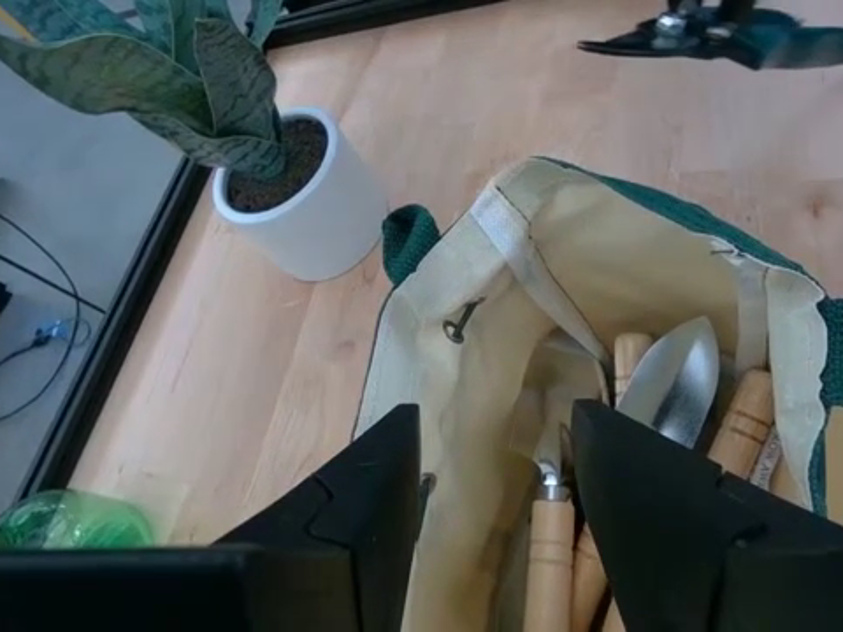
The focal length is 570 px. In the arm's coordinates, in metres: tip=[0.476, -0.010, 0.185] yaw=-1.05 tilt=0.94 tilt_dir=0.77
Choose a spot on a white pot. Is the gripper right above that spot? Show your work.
White pot: at (315, 234)
Spot straight below the gripper: (580, 545)
Gap right in the picture ≈ -0.140 m
Gap up in the picture ≈ 0.194 m
Picture right, in the arm's axes = (cos(yaw), sin(yaw)) = (cos(-1.05), sin(-1.05)) = (0.498, -0.867)
Picture up, in the arm's axes = (-sin(yaw), cos(yaw)) = (0.867, 0.498)
Move = gap right × picture right + gap up × picture up = -0.140 × (0.498, -0.867) + 0.194 × (0.867, 0.498) = (0.098, 0.218) m
New position = tip + move = (0.476, -0.010) + (0.098, 0.218) = (0.574, 0.208) m
Length of the move = √(0.098² + 0.218²) = 0.239 m
Lined up (within 0.02 m)? 0.239 ≥ 0.02, so no
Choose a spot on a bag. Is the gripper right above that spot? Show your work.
Bag: at (580, 255)
Spot straight below the gripper: (580, 545)
Gap right in the picture ≈ 0.019 m
Gap up in the picture ≈ 0.097 m
Picture right, in the arm's axes = (cos(yaw), sin(yaw)) = (cos(-1.05), sin(-1.05)) = (0.498, -0.867)
Picture up, in the arm's axes = (-sin(yaw), cos(yaw)) = (0.867, 0.498)
Move = gap right × picture right + gap up × picture up = 0.019 × (0.498, -0.867) + 0.097 × (0.867, 0.498) = (0.094, 0.032) m
New position = tip + move = (0.476, -0.010) + (0.094, 0.032) = (0.570, 0.022) m
Length of the move = √(0.094² + 0.032²) = 0.099 m
Lined up (within 0.02 m)? 0.099 ≥ 0.02, so no
